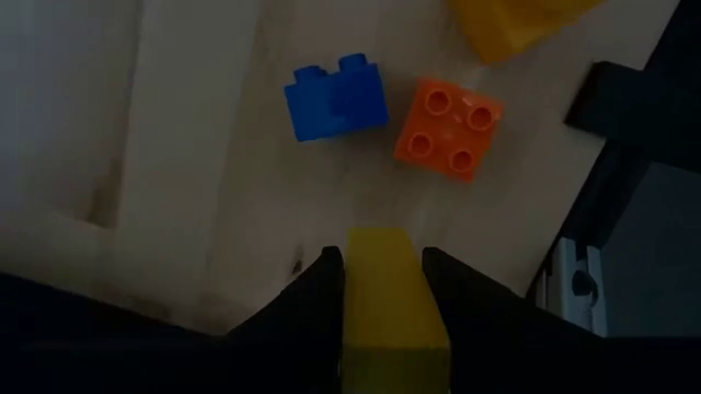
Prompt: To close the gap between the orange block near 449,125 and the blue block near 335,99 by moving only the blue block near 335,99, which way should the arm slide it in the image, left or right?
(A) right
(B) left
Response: (A)

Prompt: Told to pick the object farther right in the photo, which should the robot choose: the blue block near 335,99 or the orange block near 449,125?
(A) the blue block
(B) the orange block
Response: (B)

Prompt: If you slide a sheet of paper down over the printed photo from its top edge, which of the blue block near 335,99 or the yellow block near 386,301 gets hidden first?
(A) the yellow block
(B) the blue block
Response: (B)

